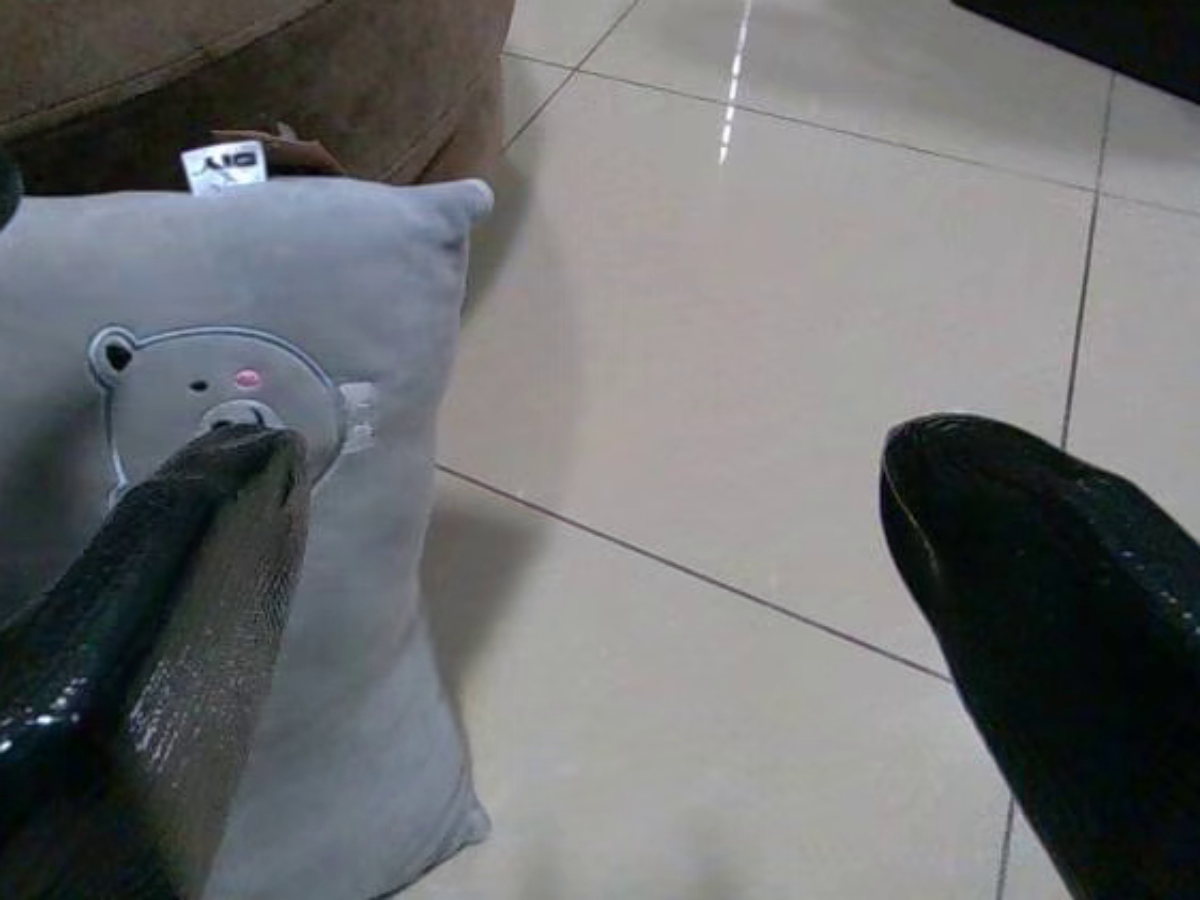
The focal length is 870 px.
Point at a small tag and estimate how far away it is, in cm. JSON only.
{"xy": [236, 163], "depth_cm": 32.9}
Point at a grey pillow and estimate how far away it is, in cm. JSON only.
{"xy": [22, 385], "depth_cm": 29.7}
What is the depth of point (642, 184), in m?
0.88
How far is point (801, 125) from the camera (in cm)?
94.1
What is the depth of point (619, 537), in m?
0.63
